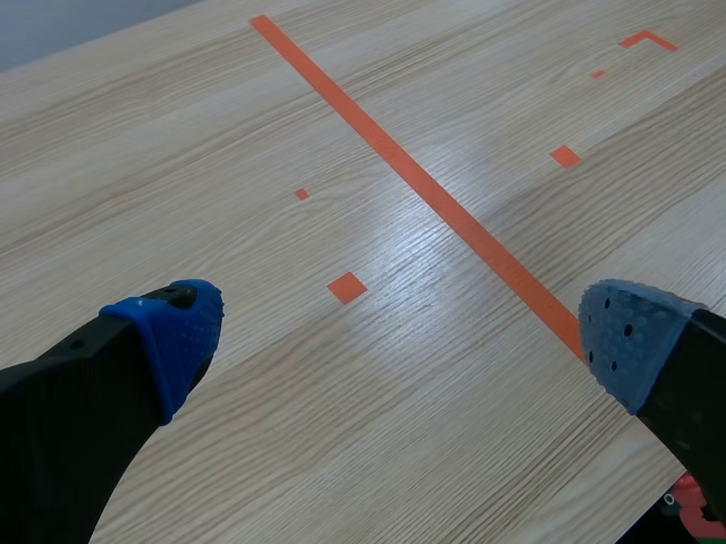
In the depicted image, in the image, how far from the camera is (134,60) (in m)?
0.426

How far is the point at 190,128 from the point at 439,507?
0.347m

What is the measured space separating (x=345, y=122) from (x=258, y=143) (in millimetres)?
76

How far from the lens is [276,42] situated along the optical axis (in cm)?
44.1

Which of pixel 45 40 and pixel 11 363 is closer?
pixel 11 363

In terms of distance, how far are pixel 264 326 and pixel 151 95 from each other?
26.2cm

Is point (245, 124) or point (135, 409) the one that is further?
point (245, 124)

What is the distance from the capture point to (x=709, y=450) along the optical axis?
0.077m

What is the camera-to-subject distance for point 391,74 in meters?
0.417

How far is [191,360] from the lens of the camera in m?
0.099

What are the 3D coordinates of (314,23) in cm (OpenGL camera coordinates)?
(-5.4, 26.7, -45.8)

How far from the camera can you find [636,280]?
30.7 centimetres

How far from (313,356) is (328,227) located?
0.328ft

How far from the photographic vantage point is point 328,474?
9.72 inches

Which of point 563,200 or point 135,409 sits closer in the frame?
point 135,409

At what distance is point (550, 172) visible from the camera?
356mm

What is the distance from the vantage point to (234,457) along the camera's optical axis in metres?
0.251

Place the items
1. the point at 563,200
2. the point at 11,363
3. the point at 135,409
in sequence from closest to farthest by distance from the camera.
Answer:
the point at 135,409
the point at 11,363
the point at 563,200

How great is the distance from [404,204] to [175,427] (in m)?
0.217

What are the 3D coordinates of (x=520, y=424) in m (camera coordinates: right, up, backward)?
(0.089, -0.084, -0.260)

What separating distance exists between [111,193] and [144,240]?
0.191ft

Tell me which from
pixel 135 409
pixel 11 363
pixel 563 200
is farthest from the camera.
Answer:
pixel 563 200

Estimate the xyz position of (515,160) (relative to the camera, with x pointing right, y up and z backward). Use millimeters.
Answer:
(121, 98, -362)
